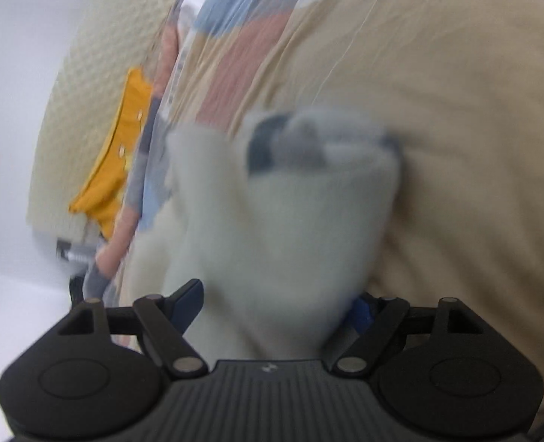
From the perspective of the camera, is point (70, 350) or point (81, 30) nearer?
point (70, 350)

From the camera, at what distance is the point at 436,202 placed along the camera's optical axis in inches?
4.66

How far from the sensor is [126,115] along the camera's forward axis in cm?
85.7

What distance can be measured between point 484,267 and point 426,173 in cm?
5.6

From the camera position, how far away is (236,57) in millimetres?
415

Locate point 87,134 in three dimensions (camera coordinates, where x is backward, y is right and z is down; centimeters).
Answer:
(-93.6, -77.1, -35.8)

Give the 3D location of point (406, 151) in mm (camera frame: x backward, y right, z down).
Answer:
(-136, 74, -38)

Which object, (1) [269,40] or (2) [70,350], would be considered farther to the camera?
(1) [269,40]

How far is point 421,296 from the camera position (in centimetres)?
11.5

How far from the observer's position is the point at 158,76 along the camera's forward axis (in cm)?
66.6

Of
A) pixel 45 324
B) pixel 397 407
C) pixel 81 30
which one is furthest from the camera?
pixel 45 324

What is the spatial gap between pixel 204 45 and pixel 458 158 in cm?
62.7

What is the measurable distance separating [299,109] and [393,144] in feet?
0.359

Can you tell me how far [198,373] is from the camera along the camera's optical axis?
0.055 metres

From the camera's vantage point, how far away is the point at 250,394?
0.048 metres

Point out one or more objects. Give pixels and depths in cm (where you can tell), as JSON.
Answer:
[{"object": "cushion", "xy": [116, 165], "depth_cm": 89.5}, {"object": "white wall", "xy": [3, 135]}]

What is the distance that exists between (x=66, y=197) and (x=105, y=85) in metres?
0.534

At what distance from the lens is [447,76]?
120mm
